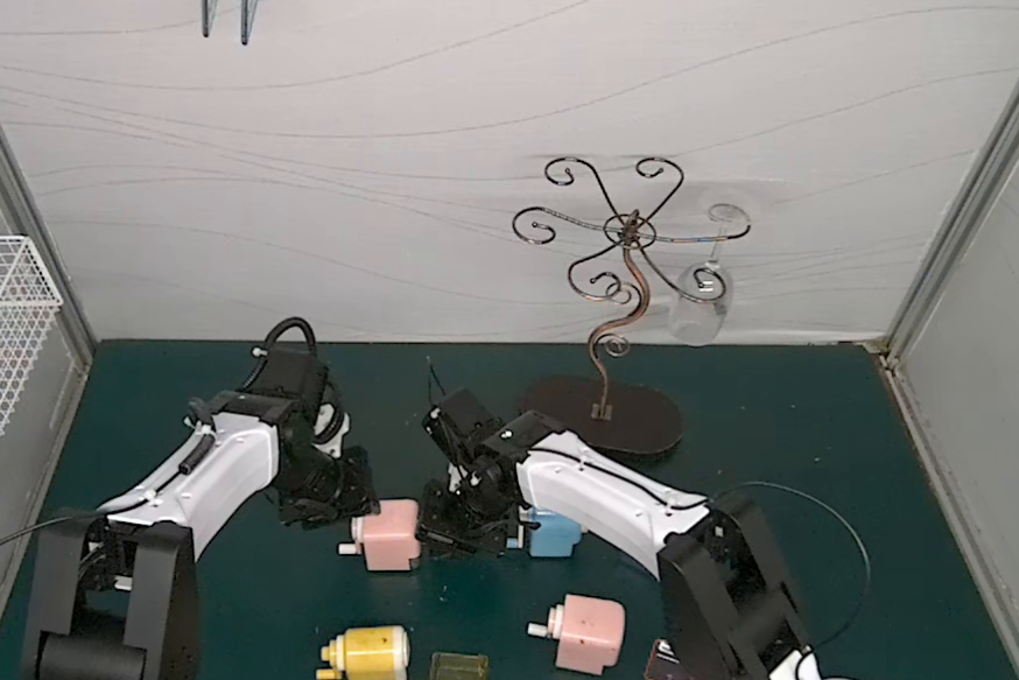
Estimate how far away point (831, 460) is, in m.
1.121
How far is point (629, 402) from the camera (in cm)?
114.9
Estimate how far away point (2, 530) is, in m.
1.033
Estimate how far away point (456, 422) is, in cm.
85.4
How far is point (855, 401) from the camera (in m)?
1.189
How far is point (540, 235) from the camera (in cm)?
87.9
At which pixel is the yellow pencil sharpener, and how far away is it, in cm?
(373, 661), 85.6 cm
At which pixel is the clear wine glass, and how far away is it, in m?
(695, 316), 1.028 m
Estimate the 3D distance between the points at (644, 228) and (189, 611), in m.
0.623
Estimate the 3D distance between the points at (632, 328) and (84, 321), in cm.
77.0
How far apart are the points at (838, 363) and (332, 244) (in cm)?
74.7
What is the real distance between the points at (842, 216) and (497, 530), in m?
0.625
